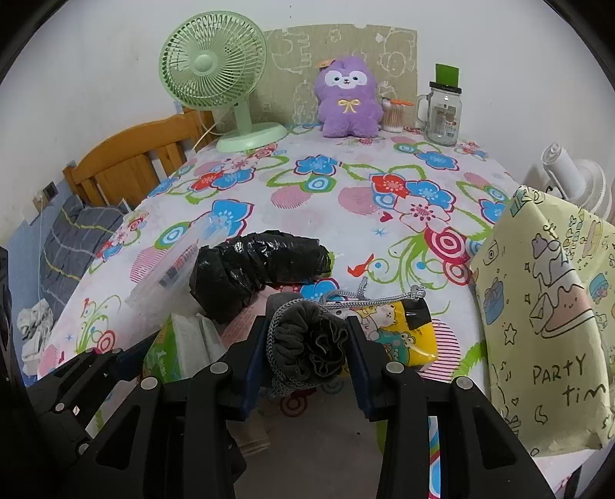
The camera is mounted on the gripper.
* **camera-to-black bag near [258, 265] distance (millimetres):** 165
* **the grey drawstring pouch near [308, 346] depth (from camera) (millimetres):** 97
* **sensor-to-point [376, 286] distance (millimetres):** 184
